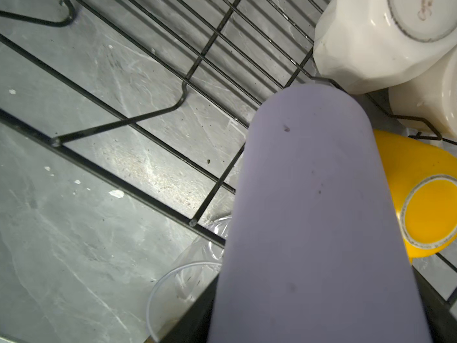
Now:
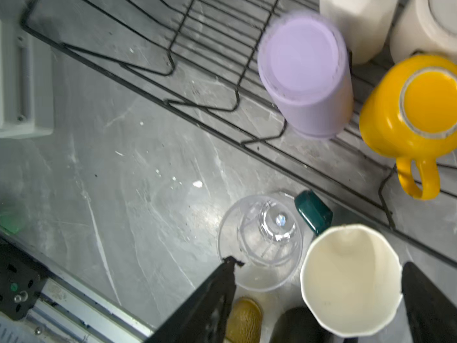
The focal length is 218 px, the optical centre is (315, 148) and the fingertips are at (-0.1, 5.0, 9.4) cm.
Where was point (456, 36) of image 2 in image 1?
out of view
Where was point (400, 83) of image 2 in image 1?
[409, 188]
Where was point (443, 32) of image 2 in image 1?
out of view
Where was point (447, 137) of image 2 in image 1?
[436, 247]
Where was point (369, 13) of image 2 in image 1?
[389, 80]
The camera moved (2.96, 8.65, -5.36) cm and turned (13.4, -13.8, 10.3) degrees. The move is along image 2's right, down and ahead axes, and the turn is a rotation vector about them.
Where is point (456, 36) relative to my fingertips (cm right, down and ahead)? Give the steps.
Same point in image 1: out of view, so can't triangulate
Depth ≈ 18.5 cm
Right of the camera ≈ 11.9 cm
Down from the camera ≈ -8.9 cm
Offset = (right, down, depth) - fingertips = (11.9, -8.9, 18.5) - (-0.1, 5.0, 9.4) = (12.0, -13.9, 9.1) cm
Between the fingers? no
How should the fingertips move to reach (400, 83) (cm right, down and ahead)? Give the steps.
Same point in image 1: (409, 188)
Lens distortion: small
With the camera's turn undone = (409, 188) rotated by (-13.4, 13.8, -10.3) degrees = (503, 228)
Disparity in y = 228 - 83 = 145 px
Pixels from centre = 228 - 148 = 80 px
Depth = (focal length × move down - pixels from centre × move ahead) / disparity = (218 × 8.65 - 80 × (-5.36)) / 145 = (1885.7 - (-428.8)) / 145 = 2314.5 / 145 = 16.0 cm
Right of the camera ≈ 6.3 cm
Down from the camera ≈ -4.4 cm
Offset = (right, down, depth) - fingertips = (6.3, -4.4, 16.0) - (-0.1, 5.0, 9.4) = (6.4, -9.4, 6.6) cm
Between the fingers? no
